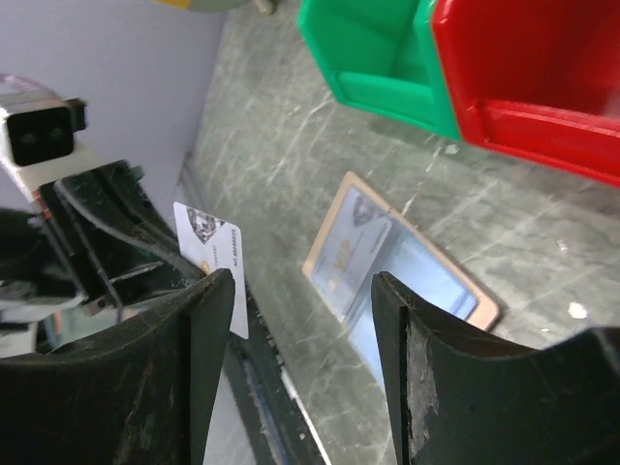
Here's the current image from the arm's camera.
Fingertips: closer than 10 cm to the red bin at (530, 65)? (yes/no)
no
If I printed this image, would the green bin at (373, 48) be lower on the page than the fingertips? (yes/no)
no
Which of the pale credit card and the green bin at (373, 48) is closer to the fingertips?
the pale credit card
